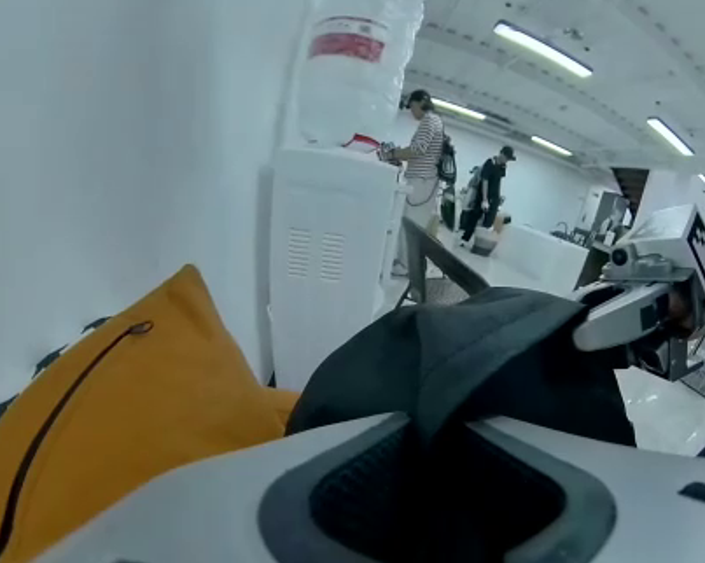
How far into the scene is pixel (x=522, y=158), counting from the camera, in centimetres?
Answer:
That's 400 centimetres.
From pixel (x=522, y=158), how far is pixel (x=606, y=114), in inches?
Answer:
Just about 69 inches.
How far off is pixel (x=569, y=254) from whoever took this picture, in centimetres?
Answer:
Estimated at 234 centimetres.
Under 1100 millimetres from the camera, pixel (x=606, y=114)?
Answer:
No
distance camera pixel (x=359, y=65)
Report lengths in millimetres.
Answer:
Roughly 503 millimetres from the viewpoint.
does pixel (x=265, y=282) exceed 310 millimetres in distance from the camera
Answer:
Yes
